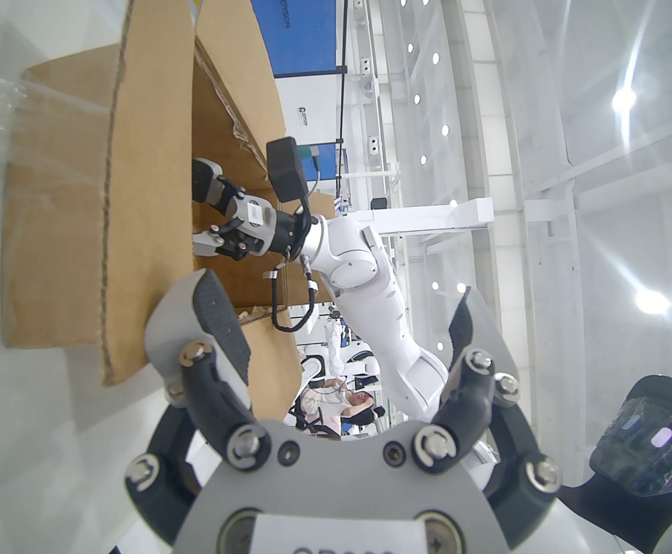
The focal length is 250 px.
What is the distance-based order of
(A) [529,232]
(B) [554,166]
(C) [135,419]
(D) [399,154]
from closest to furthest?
(C) [135,419], (B) [554,166], (A) [529,232], (D) [399,154]

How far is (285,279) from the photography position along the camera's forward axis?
1.491 ft

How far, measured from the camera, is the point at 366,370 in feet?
6.272

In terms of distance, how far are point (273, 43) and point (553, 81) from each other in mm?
4275

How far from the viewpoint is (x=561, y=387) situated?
409.0cm

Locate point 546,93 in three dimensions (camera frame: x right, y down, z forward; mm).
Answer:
(3296, -2975, 3729)

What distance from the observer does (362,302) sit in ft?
1.314

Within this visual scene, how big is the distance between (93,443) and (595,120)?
527.4cm

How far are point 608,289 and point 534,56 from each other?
3933 millimetres

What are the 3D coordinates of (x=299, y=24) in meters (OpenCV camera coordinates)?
(-0.371, -2.152, 2.009)

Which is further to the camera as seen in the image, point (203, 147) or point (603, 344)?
point (603, 344)

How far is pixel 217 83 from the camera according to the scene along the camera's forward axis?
0.758 ft

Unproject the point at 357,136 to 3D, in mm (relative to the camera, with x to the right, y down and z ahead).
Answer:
(359, -3419, 6021)

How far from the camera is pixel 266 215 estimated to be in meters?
0.314

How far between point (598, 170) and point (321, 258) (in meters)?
4.898

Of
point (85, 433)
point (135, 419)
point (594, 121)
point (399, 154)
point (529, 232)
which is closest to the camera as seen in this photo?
point (85, 433)

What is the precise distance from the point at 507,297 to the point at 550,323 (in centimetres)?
81.0

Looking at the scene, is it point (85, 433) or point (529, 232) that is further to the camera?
point (529, 232)

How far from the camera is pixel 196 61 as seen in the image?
0.202 meters

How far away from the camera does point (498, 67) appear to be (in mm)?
4452

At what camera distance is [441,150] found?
217.79 inches

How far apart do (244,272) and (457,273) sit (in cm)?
598.1

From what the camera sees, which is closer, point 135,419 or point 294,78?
point 135,419
